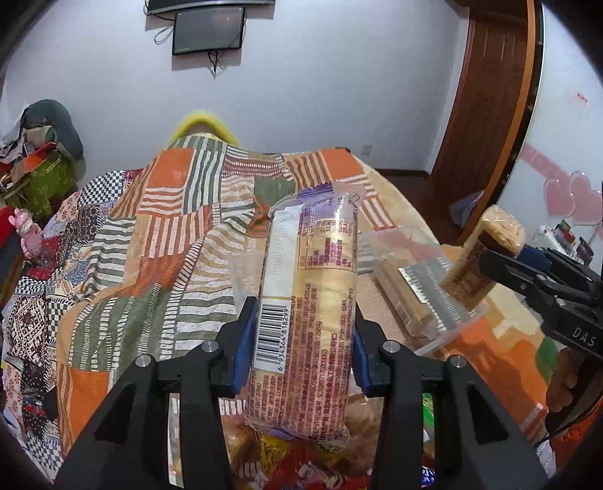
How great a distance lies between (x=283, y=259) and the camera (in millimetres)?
99

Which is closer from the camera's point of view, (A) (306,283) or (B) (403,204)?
(A) (306,283)

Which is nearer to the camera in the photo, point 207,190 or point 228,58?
point 207,190

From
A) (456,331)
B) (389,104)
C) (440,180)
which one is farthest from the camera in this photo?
(440,180)

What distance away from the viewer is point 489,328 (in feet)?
0.792

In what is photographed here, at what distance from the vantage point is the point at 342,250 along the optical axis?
0.091 meters

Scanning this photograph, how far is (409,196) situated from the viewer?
1.766m

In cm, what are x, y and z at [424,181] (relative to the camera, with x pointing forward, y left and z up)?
(207.2, -124.2, 63.9)

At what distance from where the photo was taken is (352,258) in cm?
9.2

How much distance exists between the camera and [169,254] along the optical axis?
1.375ft

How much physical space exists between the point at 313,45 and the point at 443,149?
1.528 m

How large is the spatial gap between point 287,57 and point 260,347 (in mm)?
1541

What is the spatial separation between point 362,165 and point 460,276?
1.925ft

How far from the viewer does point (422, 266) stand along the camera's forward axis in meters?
0.329

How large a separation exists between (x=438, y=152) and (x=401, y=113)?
61.8 centimetres

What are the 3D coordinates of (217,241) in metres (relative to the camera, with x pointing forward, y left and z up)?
(0.376, 0.145, 0.003)

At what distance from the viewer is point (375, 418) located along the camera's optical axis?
0.544ft

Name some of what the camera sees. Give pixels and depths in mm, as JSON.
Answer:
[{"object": "patchwork quilt", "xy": [151, 245], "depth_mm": 420}, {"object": "long wrapped biscuit pack", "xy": [305, 302], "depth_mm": 87}]
